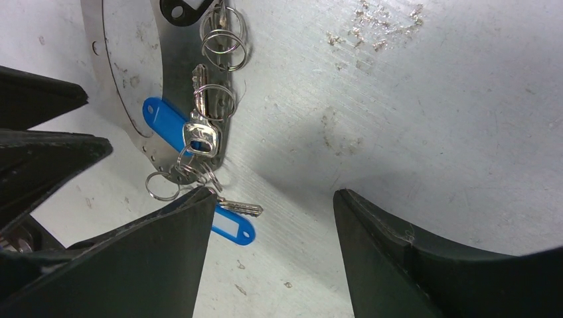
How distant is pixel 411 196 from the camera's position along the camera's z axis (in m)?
0.135

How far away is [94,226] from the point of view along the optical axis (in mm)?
286

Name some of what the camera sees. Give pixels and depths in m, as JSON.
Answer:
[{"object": "labelled blue tag", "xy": [232, 228], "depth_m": 0.195}]

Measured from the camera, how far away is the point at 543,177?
0.110 metres

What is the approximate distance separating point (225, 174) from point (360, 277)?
0.105 metres

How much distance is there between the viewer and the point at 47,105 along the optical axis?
0.594 feet

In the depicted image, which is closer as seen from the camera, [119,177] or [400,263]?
[400,263]

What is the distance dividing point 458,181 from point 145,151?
0.196 meters

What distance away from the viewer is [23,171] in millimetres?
140

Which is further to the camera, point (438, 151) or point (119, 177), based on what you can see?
point (119, 177)

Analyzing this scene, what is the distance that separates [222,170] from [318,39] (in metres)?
0.097

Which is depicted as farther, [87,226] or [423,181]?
[87,226]

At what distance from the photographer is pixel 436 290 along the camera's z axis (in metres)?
0.056

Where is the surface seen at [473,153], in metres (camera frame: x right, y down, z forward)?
(0.080, -0.002, 0.118)

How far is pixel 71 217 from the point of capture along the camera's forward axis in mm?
303

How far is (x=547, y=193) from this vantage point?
0.111 metres

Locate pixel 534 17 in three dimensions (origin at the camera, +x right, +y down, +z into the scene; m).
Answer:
(0.086, -0.048, 0.096)

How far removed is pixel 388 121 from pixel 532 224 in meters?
0.072
